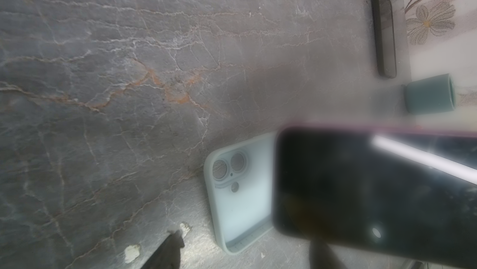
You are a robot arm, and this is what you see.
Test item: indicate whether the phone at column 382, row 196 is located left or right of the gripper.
right
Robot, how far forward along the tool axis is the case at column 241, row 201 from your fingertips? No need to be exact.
about 6 cm
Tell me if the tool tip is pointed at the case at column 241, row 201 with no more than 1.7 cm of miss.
no
